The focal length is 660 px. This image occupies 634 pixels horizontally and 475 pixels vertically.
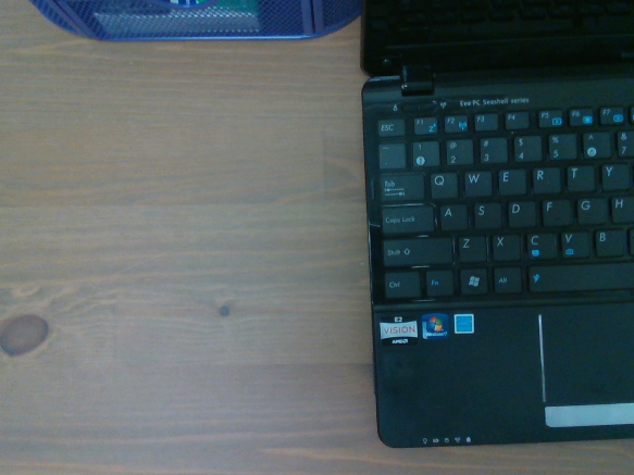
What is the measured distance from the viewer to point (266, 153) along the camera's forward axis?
37.5cm

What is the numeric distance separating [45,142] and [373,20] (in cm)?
19.9

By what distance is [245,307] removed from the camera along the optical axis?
0.369 meters

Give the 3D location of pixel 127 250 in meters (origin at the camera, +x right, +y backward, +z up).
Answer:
(-0.107, -0.374, -0.007)

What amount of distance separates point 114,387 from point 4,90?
0.182 metres

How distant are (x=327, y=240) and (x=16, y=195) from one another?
179mm

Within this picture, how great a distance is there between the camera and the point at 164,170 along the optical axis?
1.237 ft

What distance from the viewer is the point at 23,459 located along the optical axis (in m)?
0.367

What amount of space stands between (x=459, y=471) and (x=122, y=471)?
182 mm

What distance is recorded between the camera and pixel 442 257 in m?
0.335

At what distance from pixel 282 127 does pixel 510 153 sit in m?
0.126

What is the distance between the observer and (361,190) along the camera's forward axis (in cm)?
37.1

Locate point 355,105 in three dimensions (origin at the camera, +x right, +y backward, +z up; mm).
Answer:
(22, -375, 75)

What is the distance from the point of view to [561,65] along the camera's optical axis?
34.7cm

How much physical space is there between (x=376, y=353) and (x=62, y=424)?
179 mm

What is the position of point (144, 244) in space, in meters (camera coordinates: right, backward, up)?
(-0.098, -0.374, -0.004)

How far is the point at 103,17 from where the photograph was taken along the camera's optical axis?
0.358 metres

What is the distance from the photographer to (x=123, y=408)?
1.203 ft
